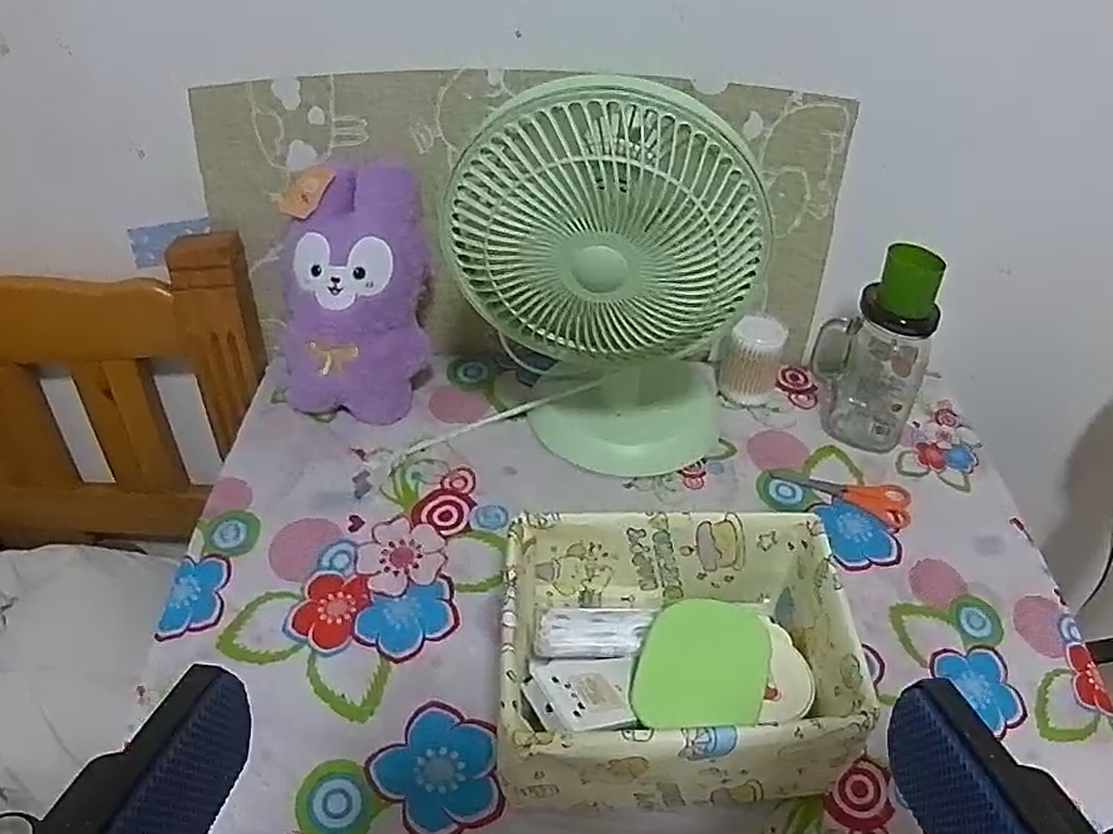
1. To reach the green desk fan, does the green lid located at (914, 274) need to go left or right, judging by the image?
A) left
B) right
A
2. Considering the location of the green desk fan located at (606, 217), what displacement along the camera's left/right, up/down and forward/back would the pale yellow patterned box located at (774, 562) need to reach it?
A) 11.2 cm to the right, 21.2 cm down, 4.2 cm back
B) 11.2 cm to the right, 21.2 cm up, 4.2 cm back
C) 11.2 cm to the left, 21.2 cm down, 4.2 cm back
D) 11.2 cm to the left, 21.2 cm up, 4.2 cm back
D
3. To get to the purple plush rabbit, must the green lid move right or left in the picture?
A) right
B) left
B
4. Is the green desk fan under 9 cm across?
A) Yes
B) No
B
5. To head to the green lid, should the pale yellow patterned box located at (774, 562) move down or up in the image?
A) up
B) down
A
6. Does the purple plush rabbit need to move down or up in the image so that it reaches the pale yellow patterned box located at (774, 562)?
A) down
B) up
A
